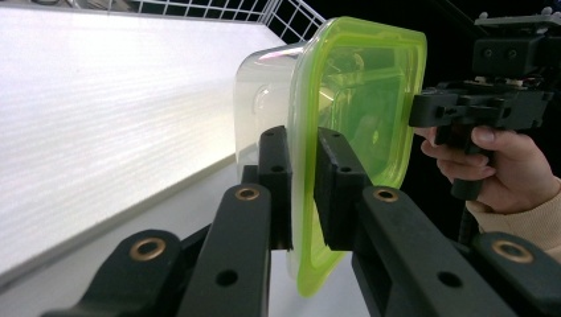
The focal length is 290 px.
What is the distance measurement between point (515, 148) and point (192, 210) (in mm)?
349

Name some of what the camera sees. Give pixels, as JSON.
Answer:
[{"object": "box", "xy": [265, 99]}]

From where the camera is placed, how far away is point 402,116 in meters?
0.225

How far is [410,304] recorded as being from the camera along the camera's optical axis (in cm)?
4.9

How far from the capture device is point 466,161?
273mm

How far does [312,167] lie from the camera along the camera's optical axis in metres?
0.104

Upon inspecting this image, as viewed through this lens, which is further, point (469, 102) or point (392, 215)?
point (469, 102)

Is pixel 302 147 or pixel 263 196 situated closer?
pixel 263 196

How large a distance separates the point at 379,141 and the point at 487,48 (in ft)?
0.503

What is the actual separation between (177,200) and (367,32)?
0.984ft

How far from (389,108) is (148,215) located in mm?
282

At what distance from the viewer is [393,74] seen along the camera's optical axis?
0.659ft

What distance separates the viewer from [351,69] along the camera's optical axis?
175 mm

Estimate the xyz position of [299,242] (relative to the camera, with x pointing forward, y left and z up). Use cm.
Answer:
(11.3, -0.7, -3.3)

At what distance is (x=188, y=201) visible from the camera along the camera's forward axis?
370 mm

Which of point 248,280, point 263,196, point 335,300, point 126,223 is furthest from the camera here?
point 335,300

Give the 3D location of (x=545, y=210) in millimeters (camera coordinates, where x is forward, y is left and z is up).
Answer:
(288, -267, -52)

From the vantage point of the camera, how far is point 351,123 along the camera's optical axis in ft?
0.640
